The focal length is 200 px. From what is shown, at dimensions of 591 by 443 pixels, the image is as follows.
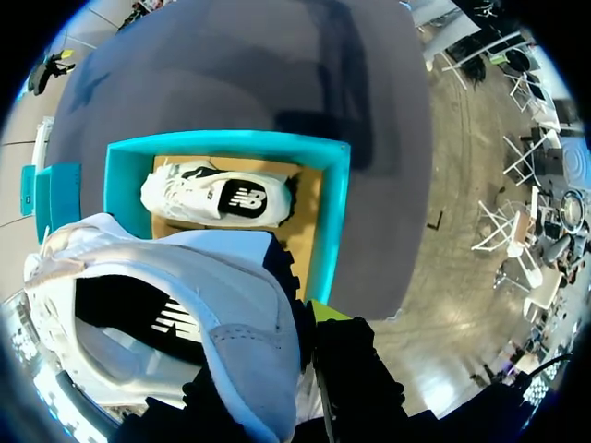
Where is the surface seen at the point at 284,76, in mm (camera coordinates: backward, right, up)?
(-299, -18, 293)

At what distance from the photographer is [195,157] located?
0.324 m

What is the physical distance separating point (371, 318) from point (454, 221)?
132.5 cm

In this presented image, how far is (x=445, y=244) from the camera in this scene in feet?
3.869

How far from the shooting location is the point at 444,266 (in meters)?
1.219

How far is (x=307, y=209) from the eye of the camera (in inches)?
13.56

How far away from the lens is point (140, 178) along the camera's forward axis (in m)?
0.293

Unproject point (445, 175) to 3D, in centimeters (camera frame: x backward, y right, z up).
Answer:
(-107.4, 110.4, 36.7)

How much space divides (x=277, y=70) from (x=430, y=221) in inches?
53.02

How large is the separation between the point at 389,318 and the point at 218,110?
602mm

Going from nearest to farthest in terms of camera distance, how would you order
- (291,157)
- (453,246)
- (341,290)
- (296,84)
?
(291,157)
(296,84)
(341,290)
(453,246)

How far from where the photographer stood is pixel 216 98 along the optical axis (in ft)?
1.009

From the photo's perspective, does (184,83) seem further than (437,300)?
No

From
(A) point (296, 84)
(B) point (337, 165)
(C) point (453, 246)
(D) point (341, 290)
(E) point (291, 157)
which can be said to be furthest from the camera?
(C) point (453, 246)

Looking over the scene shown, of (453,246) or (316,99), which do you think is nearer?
(316,99)

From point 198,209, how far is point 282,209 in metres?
0.120

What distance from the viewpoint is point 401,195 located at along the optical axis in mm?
345

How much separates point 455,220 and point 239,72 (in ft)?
5.362

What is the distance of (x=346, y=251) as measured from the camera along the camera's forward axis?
14.42 inches

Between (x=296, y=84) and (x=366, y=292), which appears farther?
(x=366, y=292)

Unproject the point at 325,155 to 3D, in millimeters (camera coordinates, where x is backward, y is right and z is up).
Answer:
(-235, 40, 90)

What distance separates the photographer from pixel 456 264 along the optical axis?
4.001 ft

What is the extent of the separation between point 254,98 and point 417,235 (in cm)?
43.6
